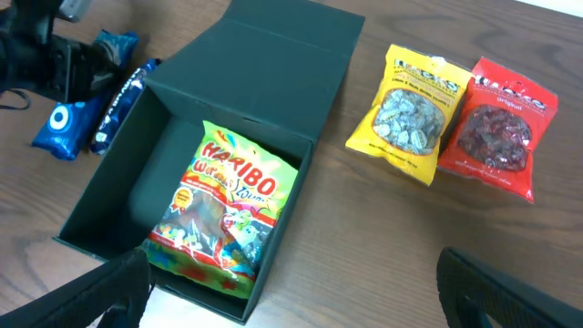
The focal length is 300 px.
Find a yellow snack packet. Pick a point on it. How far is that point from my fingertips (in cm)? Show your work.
Where the fingertips would meet: at (288, 271), depth ≈ 9.5 cm
Yellow snack packet: at (397, 133), depth ≈ 35.6 cm
Ahead = object depth − fingertip depth = 35.6 − 9.5 = 26.1 cm
Right of the fingertips ≈ 13.2 cm
Down from the fingertips ≈ -7.0 cm
Distance = √(ahead² + right² + down²) = √(26.1² + 13.2² + (-7.0)²) = 30.1 cm
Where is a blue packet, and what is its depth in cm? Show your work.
Location: (122, 98)
Opposite edges: (93, 152), (151, 58)
Apparent span = √((151 − 93)² + (152 − 58)²) = 110 px
Actual span ≈ 14.4 cm
Distance = focal length × actual span ÷ apparent span = 300 × 14.4 ÷ 110 = 39.3 cm
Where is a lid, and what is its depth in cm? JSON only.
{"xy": [261, 66], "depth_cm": 37.2}
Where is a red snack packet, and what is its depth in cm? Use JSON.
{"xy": [511, 107], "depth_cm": 35.9}
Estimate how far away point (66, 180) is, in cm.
37.3
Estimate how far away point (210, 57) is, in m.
0.368
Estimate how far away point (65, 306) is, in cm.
6.3
